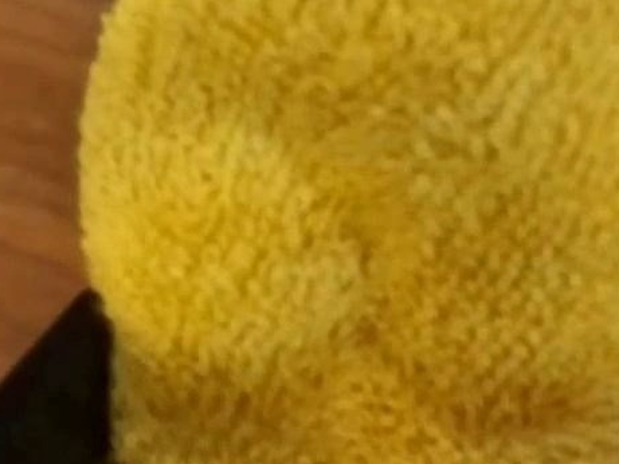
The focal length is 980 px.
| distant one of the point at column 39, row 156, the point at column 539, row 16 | the point at column 39, row 156 |
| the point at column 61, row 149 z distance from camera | 0.14m |
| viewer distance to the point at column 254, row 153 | 0.13m |
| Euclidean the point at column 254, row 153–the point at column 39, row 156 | 0.04m |
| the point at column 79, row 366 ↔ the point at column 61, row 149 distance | 0.03m |
